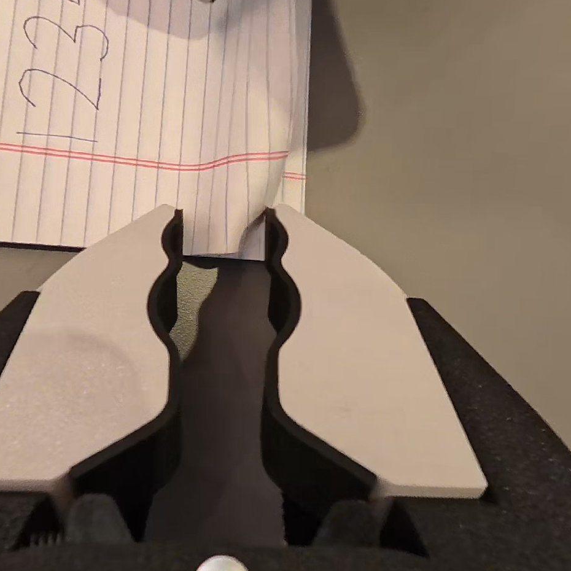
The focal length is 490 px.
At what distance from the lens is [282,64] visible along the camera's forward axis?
0.13m

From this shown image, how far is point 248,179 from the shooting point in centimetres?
13.4

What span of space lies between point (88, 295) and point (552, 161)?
0.581ft

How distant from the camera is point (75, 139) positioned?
0.449ft

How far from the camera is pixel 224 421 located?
151 mm

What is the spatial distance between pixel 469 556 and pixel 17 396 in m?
0.06

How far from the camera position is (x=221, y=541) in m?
0.15

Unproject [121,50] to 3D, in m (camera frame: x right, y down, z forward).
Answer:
(-0.052, -0.074, 0.142)

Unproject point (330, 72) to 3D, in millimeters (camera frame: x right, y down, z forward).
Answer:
(14, -74, 166)

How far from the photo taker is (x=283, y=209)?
12.3 centimetres

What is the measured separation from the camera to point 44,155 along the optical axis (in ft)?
0.44

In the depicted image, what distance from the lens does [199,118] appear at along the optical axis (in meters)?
0.15

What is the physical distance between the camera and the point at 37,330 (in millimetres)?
81

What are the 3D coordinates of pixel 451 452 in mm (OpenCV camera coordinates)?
(21, 22, 73)
